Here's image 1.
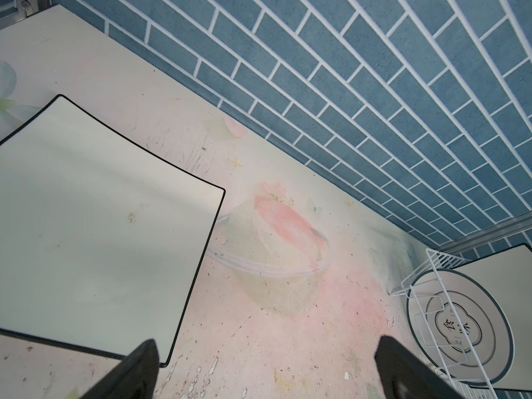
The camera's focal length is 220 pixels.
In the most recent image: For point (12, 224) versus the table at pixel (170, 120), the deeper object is the table at pixel (170, 120).
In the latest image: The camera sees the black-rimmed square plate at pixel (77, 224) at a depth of 233 millimeters.
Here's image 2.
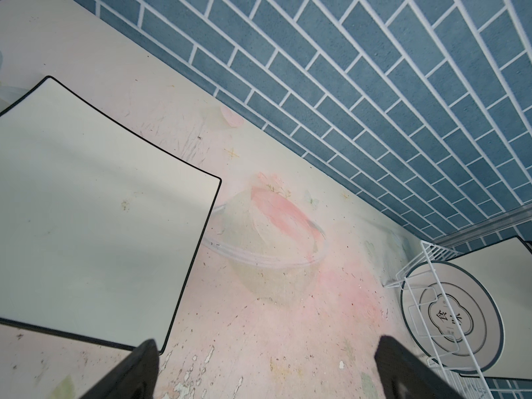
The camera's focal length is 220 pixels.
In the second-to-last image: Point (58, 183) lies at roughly 245 millimeters from the camera.
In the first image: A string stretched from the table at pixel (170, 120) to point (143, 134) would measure 58 millimeters.
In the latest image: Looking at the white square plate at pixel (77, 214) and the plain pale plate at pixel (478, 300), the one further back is the plain pale plate.
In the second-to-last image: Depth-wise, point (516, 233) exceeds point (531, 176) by 99 millimeters.
